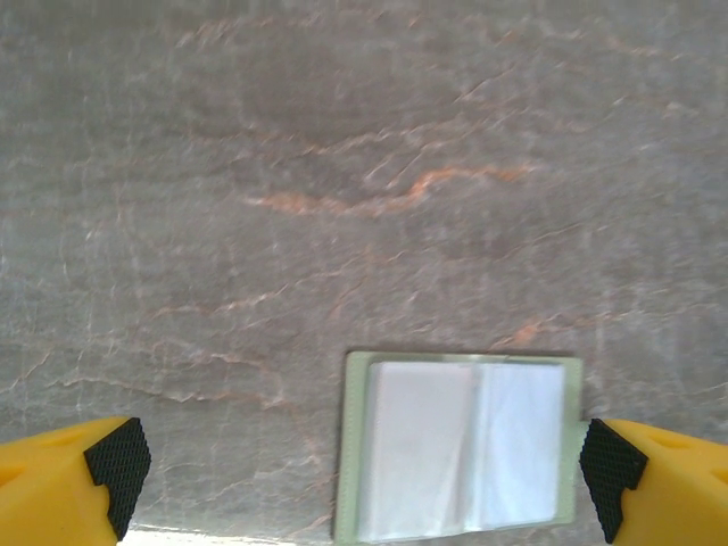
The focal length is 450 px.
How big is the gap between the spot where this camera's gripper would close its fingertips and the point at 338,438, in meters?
0.155

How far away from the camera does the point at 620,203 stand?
12.16 inches

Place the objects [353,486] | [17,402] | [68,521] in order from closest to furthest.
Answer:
[68,521], [17,402], [353,486]

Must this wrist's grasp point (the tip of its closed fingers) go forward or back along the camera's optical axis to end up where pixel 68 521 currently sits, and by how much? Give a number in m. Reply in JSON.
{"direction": "back", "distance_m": 0.022}

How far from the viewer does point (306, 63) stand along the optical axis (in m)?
0.237

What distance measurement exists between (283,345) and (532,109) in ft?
0.703

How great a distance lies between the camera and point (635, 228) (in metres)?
0.313

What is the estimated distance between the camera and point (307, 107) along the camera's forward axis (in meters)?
0.237

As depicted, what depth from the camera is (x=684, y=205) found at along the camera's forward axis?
330 millimetres

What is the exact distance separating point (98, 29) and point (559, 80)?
26.8cm

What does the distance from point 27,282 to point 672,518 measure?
0.766ft

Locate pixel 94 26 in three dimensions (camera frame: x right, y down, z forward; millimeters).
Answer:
(-122, -114, 205)

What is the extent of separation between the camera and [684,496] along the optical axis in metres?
0.066

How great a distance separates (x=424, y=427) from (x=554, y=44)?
0.257 m

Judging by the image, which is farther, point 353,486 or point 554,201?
point 554,201

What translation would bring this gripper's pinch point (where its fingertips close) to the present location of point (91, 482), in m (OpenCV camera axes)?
(-0.047, 0.001, -0.017)

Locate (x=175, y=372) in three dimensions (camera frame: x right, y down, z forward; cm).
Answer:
(-8.8, 4.7, 21.3)

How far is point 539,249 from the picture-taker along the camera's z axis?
11.22 inches

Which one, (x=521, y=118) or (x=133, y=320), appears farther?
(x=521, y=118)

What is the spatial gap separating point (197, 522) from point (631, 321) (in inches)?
11.75

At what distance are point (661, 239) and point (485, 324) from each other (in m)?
0.161

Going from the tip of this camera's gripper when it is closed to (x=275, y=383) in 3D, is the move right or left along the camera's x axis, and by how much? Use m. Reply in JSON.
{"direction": "left", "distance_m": 0.043}

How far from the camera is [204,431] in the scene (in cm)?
21.7

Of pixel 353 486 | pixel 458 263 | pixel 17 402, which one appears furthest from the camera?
pixel 458 263

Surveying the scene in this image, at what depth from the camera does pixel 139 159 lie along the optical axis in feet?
0.689

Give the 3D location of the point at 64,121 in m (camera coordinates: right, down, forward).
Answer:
(-0.133, -0.069, 0.200)
